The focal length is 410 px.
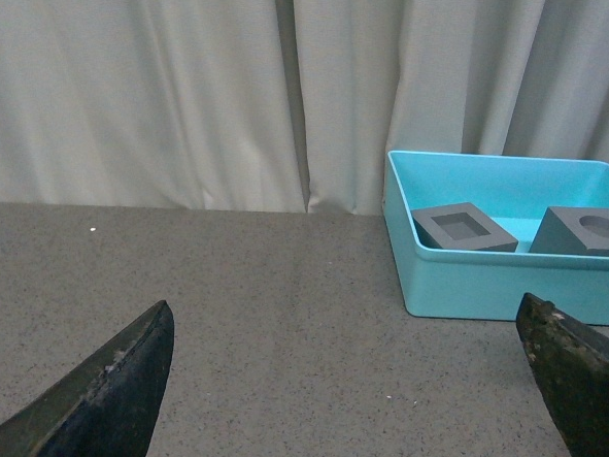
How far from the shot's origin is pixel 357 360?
1.351 ft

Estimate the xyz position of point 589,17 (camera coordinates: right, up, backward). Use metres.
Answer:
(0.349, 0.258, -0.505)

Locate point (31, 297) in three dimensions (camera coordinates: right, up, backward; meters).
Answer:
(-0.318, -0.080, -0.472)

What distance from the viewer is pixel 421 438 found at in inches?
13.55

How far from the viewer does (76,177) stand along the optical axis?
63.1cm

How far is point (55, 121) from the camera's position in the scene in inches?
22.91

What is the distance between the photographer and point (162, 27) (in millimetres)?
516

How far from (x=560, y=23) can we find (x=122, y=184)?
2.111ft

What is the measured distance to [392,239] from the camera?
0.561m

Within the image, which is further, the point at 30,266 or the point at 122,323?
the point at 30,266

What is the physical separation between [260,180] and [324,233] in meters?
0.128

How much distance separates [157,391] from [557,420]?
0.282ft

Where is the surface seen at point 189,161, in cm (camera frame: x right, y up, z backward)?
(-17.3, 10.0, -61.6)

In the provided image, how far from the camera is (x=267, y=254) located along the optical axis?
0.560 m

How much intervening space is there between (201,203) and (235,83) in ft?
0.647

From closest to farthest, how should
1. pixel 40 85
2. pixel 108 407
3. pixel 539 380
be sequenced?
pixel 108 407 < pixel 539 380 < pixel 40 85

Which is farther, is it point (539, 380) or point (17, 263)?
point (17, 263)

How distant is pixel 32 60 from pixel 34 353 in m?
0.381

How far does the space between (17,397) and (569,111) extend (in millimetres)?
730

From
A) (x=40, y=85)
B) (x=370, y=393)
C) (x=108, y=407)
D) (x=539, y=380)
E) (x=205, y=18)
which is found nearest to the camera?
(x=108, y=407)

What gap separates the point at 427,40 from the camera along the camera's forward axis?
1.627 ft

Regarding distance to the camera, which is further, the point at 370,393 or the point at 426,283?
the point at 426,283

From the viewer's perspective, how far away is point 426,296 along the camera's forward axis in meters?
0.440
